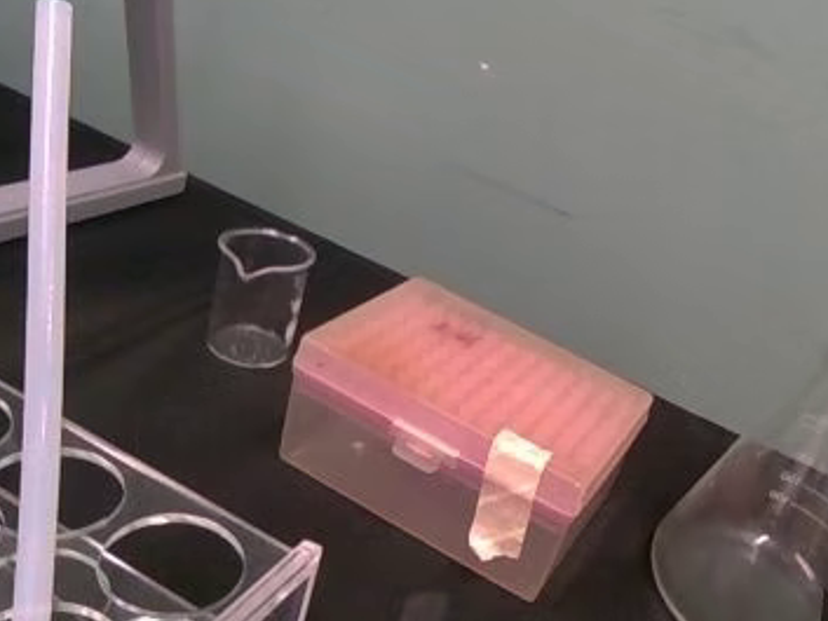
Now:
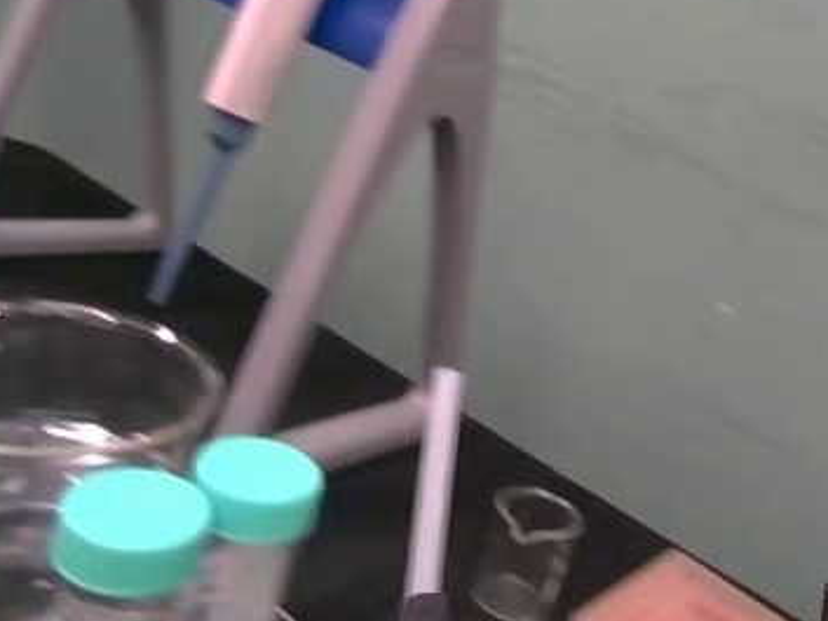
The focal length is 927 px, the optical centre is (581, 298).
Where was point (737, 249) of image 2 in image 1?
[494, 2]
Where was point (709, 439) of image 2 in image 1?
[478, 206]
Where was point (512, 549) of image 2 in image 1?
[240, 290]
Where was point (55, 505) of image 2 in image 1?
out of view
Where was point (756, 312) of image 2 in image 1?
[517, 70]
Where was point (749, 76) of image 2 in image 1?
out of view
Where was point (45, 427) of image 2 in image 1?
out of view
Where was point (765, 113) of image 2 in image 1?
out of view
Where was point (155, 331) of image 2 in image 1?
out of view
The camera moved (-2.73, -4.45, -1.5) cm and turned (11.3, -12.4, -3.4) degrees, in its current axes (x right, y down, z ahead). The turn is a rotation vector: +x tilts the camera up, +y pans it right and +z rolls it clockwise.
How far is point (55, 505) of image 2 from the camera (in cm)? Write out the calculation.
Match in image 1: out of view, so can't triangulate
Depth by eye ≈ 23.6 cm
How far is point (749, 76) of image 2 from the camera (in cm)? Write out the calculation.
Match in image 1: out of view, so can't triangulate
Depth by eye ≈ 73.3 cm
